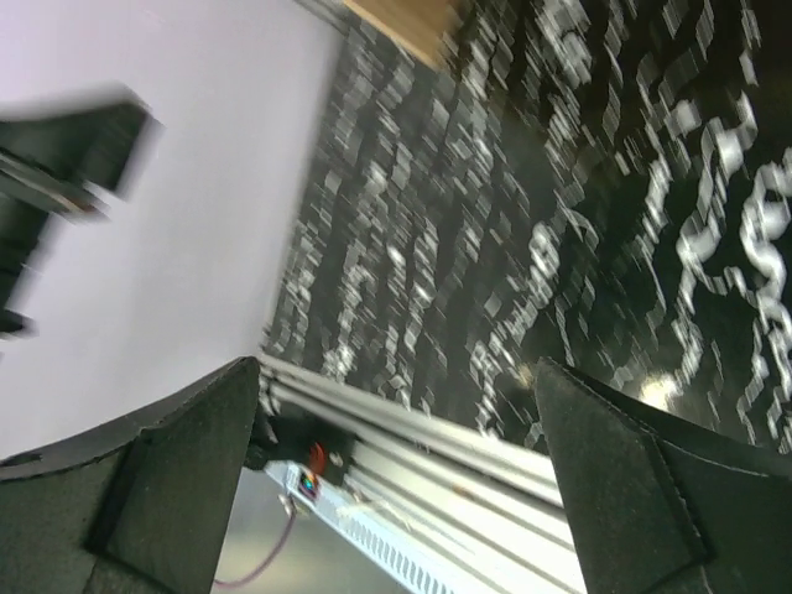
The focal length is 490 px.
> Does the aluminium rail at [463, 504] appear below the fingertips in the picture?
Yes.
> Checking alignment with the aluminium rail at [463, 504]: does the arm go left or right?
It's right for the aluminium rail.
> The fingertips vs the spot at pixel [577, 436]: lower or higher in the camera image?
In the camera image, the fingertips appear higher than the spot at pixel [577, 436].
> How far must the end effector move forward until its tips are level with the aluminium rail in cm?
Around 6.8 cm forward.
